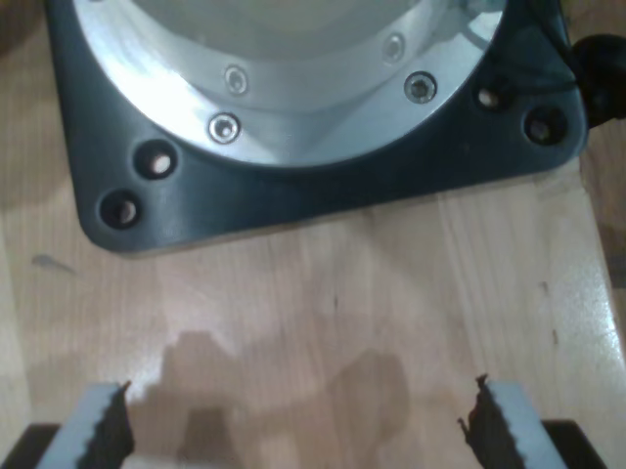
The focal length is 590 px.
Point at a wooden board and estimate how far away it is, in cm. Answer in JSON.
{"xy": [313, 294], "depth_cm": 17.2}
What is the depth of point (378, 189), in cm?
16.9
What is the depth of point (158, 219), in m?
0.170
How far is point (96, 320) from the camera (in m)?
0.173
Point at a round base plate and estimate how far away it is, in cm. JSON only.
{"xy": [294, 117], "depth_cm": 15.9}
